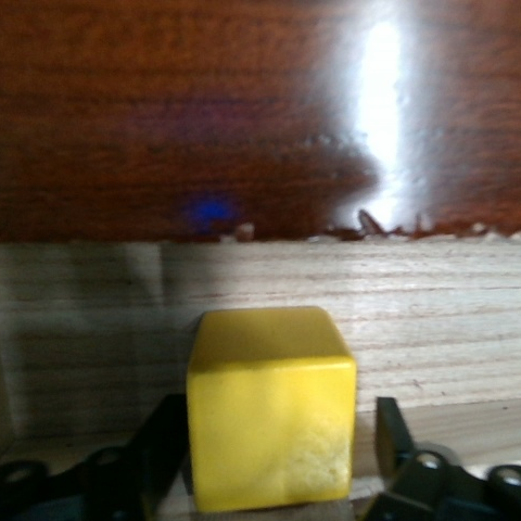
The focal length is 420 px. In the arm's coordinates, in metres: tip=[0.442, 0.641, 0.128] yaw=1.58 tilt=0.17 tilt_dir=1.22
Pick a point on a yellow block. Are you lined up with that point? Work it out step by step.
Yellow block: at (272, 418)
Spot straight below the gripper: (284, 415)
Offset right in the picture ≈ -0.007 m
Offset up in the picture ≈ 0.019 m
Picture right, in the arm's axes = (cos(yaw), sin(yaw)) = (cos(1.58), sin(1.58)) = (-0.009, 1.000)
Picture up, in the arm's axes = (-sin(yaw), cos(yaw)) = (-1.000, -0.009)
Move = offset right * picture right + offset up * picture up = -0.007 * (-0.009, 1.000) + 0.019 * (-1.000, -0.009) = (-0.019, -0.007) m
Target = tip + move = (0.442, 0.641) + (-0.019, -0.007) = (0.423, 0.634) m
Length of the move = sqrt((-0.019)^2 + (-0.007)^2) = 0.02025 m
Lined up (within 0.02 m)? 0.02025 >= 0.02, so no
